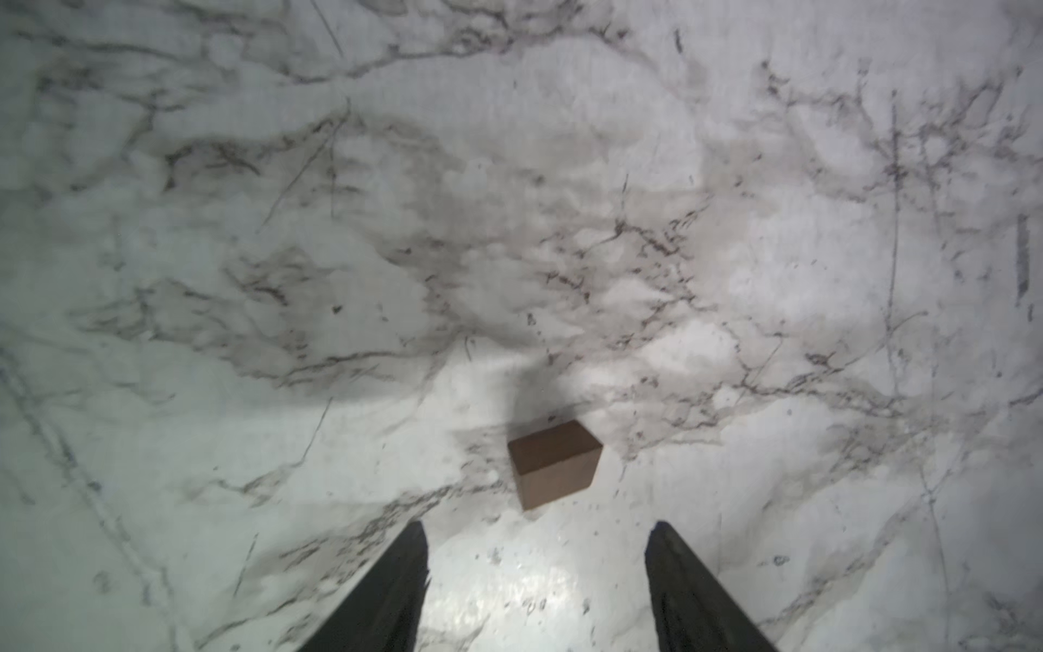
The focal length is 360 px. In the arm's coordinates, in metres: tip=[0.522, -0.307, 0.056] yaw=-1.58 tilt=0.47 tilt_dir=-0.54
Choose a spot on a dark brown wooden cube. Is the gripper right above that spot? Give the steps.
Dark brown wooden cube: at (554, 462)
Going straight down, the gripper lands at: (502, 468)
Error right in the picture ≈ 0.015 m
Error up in the picture ≈ 0.008 m
Picture right, in the arm's axes = (cos(yaw), sin(yaw)) = (cos(-1.58), sin(-1.58)) = (-0.009, -1.000)
Picture up, in the arm's axes = (-sin(yaw), cos(yaw)) = (1.000, -0.009)
Move = error right × picture right + error up × picture up = 0.015 × (-0.009, -1.000) + 0.008 × (1.000, -0.009) = (0.008, -0.015) m
Goal = tip + move = (0.522, -0.307) + (0.008, -0.015) = (0.530, -0.322) m
Length of the move = √(0.008² + (-0.015)²) = 0.017 m
Lined up (within 0.02 m)? 0.017 < 0.02, so yes
